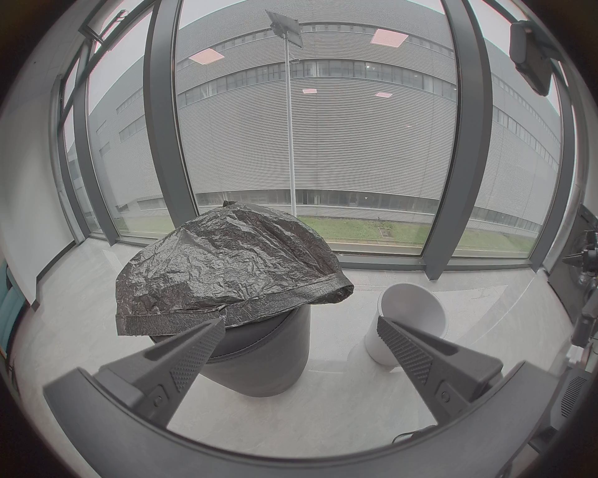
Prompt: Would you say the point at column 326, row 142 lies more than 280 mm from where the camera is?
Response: Yes.

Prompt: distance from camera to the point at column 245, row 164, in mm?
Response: The depth at the point at column 245, row 164 is 737 mm.

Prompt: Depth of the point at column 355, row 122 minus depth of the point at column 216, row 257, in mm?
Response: From the camera, the point at column 355, row 122 is more distant than the point at column 216, row 257 by 335 mm.

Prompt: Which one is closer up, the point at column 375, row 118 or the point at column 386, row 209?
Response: In the comparison between the point at column 375, row 118 and the point at column 386, row 209, the closer to the camera is the point at column 375, row 118.

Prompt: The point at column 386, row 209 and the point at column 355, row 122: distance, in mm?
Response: distance from the point at column 386, row 209 to the point at column 355, row 122 is roughly 441 mm

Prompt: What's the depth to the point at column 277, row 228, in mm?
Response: In this image, the depth of the point at column 277, row 228 is roughly 272 mm.

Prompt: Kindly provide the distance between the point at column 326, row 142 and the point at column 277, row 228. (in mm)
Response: distance from the point at column 326, row 142 to the point at column 277, row 228 is roughly 570 mm

